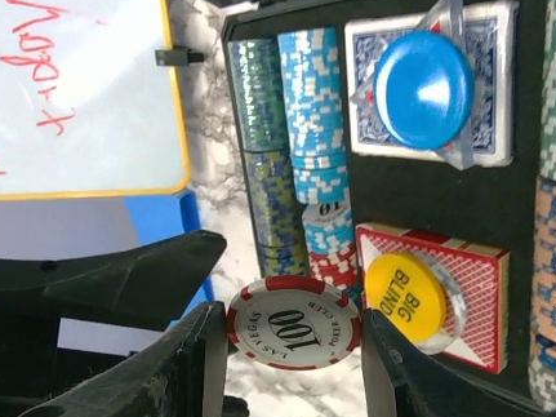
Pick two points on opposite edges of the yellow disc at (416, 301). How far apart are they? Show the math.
Physical size: about 4.9 cm
Endpoints: (371, 262), (443, 324)
Apparent size = sqrt((443 - 371)^2 + (324 - 262)^2) = 95 px
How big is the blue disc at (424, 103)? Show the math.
Physical size: about 4.8 cm
Endpoints: (424, 32), (424, 150)
Apparent size = 150 - 32 = 118 px
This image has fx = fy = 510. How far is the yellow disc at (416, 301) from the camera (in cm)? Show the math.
Depth = focal length * physical size / apparent size = 510 * 4.9 / 95 = 26.3 cm
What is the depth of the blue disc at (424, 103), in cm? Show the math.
Depth = focal length * physical size / apparent size = 510 * 4.8 / 118 = 20.7 cm
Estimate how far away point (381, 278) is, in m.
0.271
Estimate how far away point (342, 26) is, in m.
0.264
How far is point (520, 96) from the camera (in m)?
0.207
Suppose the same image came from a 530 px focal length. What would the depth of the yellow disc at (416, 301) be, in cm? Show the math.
Depth = focal length * physical size / apparent size = 530 * 4.9 / 95 = 27.3 cm
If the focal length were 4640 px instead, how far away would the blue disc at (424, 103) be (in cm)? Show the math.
Depth = focal length * physical size / apparent size = 4640 * 4.8 / 118 = 188.7 cm
